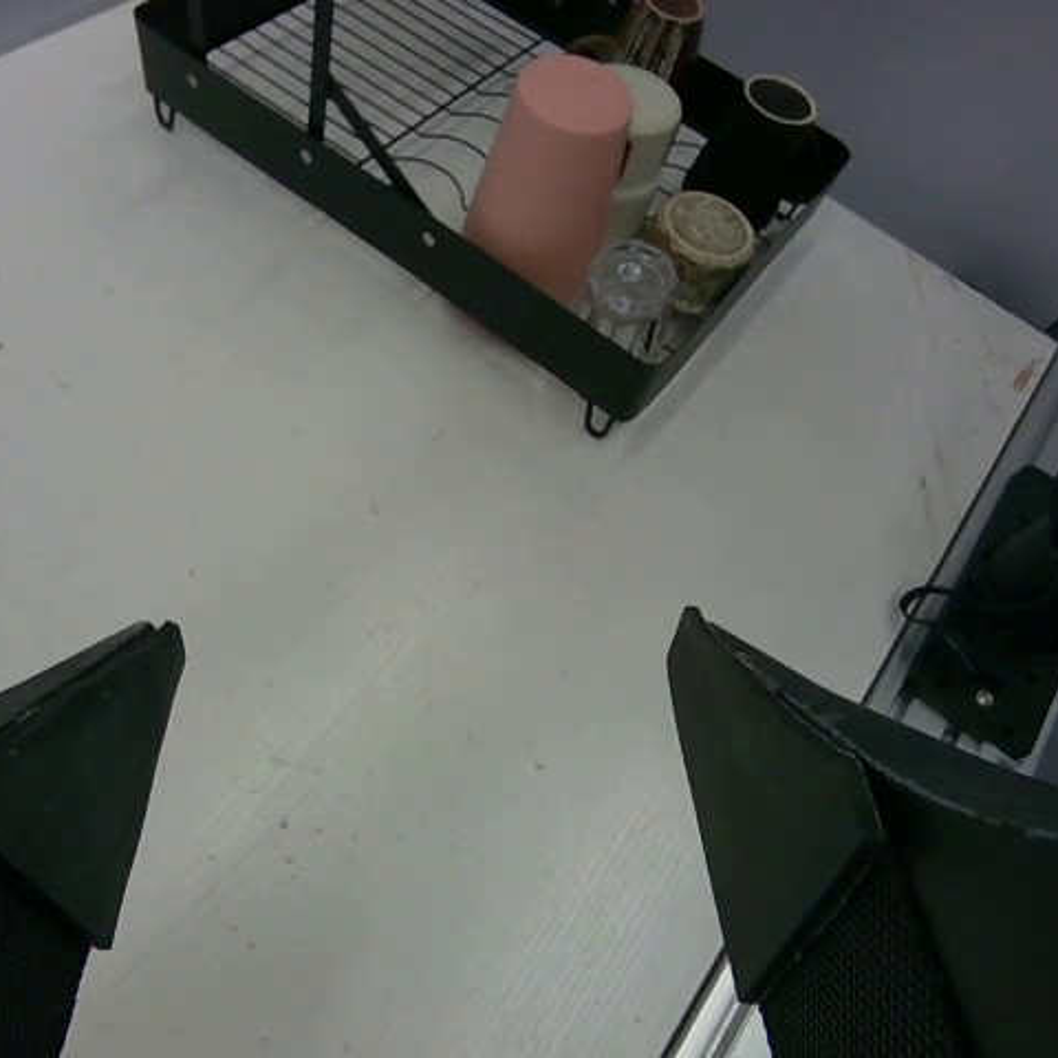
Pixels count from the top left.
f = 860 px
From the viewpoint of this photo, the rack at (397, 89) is 62.9 cm away.
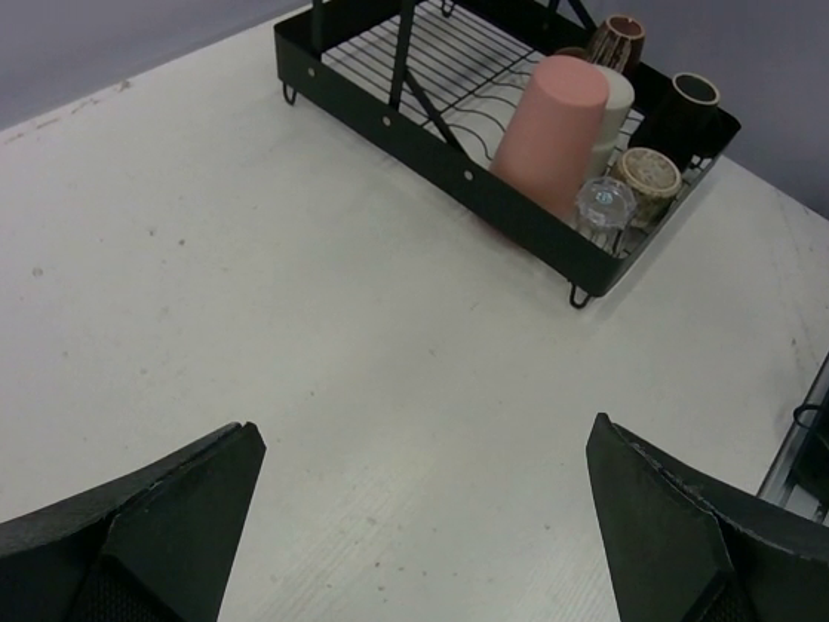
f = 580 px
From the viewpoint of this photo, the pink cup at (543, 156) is 45.9 cm away.
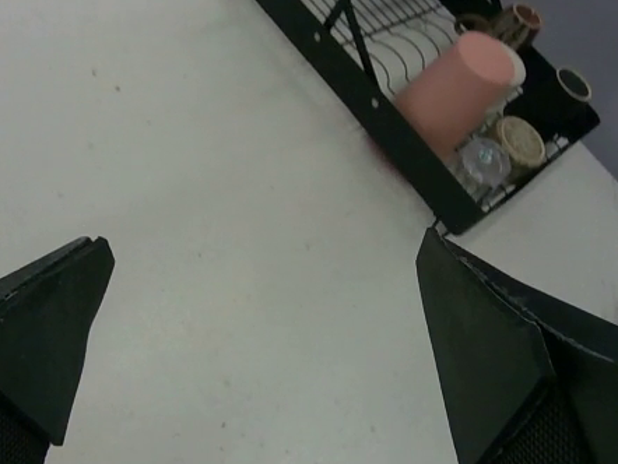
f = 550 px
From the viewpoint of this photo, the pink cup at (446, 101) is 50.2 cm away.
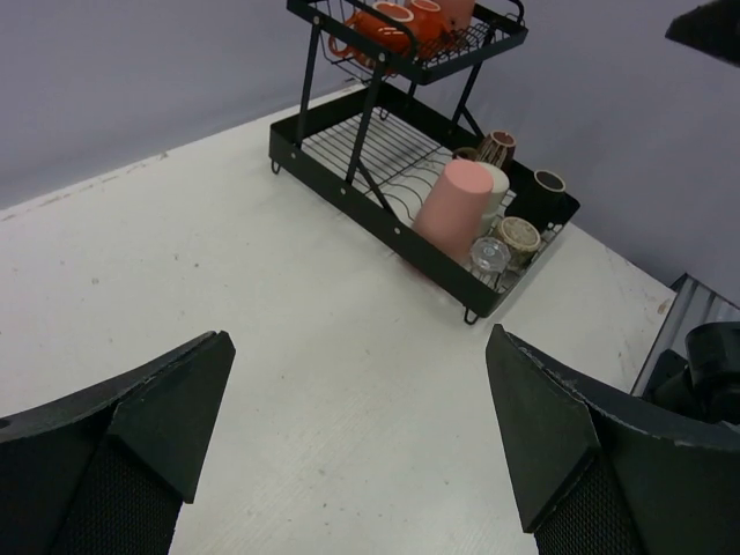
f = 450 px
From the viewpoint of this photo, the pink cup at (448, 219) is 53.6 cm away.
